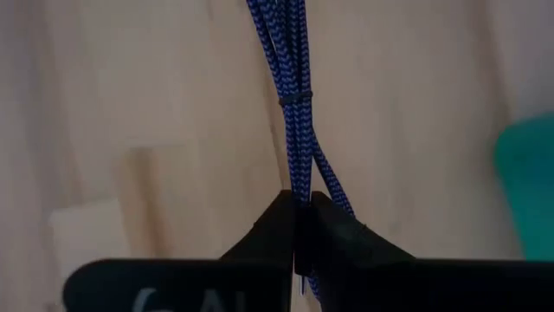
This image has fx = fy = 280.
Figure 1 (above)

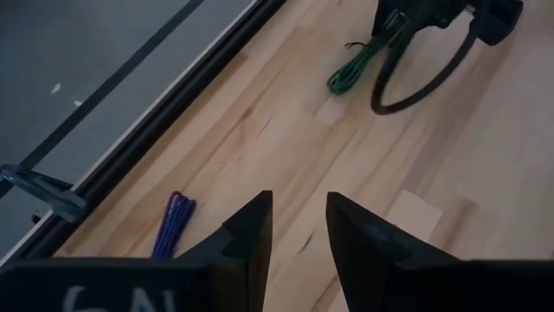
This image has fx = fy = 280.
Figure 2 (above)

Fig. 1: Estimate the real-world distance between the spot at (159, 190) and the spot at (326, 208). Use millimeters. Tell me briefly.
Around 110mm.
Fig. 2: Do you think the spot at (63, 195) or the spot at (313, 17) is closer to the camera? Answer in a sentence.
The spot at (63, 195) is the nearer one.
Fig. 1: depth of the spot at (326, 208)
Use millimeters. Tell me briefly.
88mm or so.
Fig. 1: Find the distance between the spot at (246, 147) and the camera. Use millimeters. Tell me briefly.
About 163mm.
